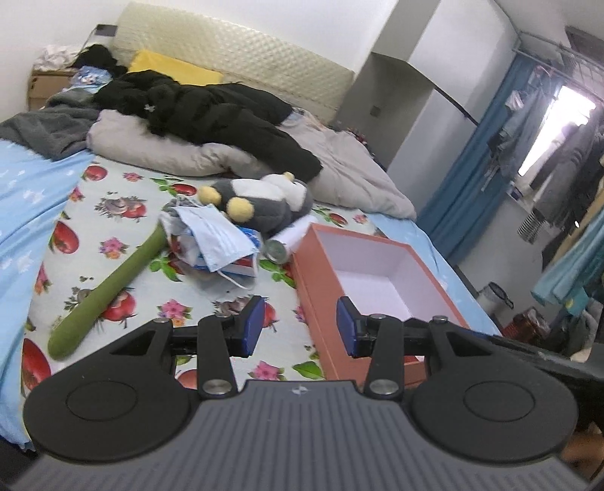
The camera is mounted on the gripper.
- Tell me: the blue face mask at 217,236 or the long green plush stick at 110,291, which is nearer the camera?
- the long green plush stick
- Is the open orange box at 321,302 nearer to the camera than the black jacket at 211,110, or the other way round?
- the open orange box
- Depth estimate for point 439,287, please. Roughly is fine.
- 60 cm
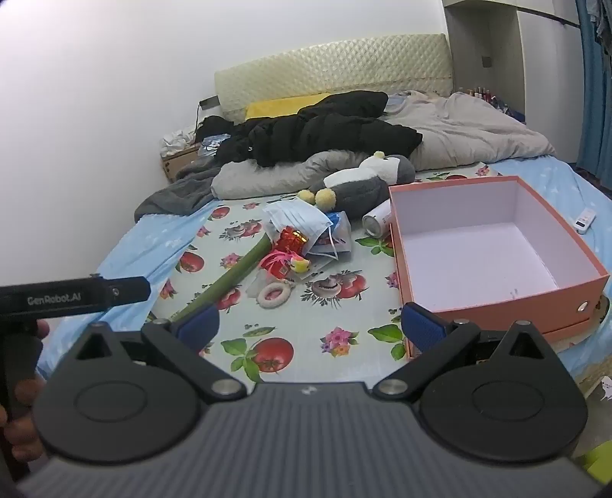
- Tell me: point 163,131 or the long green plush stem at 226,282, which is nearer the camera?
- the long green plush stem at 226,282
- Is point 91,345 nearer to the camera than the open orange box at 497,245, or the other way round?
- point 91,345
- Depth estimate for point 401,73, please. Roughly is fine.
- 176 cm
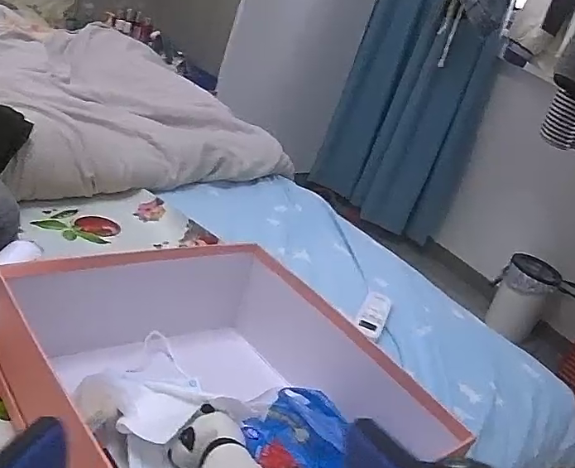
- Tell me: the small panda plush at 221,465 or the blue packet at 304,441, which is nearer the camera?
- the small panda plush
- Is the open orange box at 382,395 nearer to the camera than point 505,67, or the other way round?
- the open orange box at 382,395
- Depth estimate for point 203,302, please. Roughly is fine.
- 69 cm
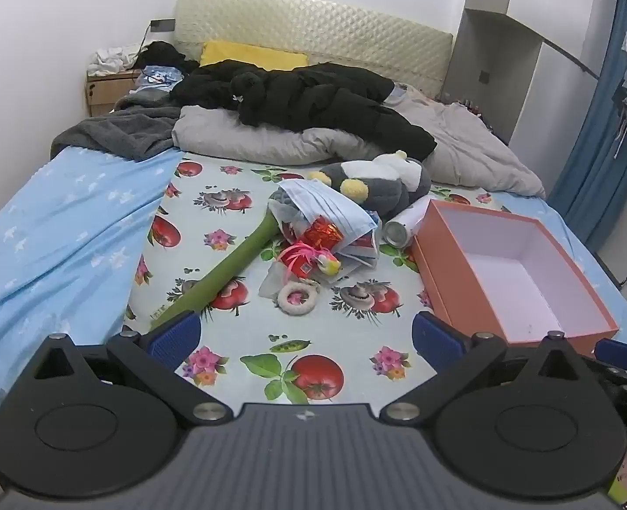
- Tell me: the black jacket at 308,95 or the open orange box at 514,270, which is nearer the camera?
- the open orange box
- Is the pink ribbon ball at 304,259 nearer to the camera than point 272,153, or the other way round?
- the pink ribbon ball at 304,259
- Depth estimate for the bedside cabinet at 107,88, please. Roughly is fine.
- 139 cm
